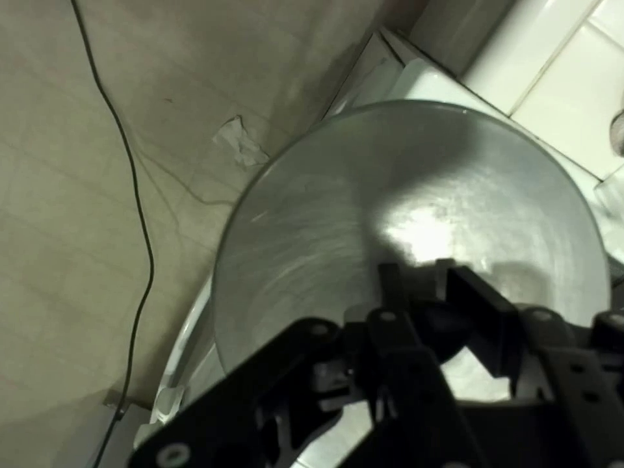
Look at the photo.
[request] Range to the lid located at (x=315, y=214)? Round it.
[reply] 7 in.
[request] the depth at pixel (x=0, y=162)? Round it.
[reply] 59 in.
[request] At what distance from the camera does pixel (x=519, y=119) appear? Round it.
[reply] 14 in.
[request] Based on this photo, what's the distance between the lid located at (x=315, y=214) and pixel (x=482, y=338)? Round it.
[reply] 3 in.
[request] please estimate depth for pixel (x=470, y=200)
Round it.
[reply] 7 in.
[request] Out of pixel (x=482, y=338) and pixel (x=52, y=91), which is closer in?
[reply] Pixel (x=482, y=338).
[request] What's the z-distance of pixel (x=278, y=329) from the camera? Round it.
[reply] 7 in.
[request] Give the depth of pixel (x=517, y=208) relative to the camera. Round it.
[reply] 7 in.
